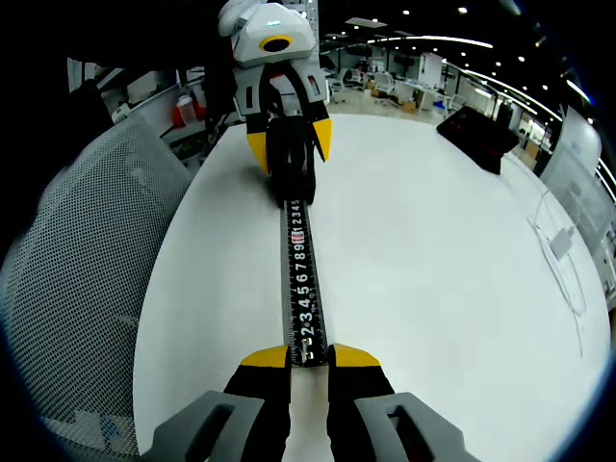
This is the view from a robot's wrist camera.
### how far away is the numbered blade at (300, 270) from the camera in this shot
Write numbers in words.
Sixteen centimetres.

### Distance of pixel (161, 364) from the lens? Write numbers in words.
Eleven centimetres.

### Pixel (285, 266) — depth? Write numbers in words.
Sixteen centimetres.

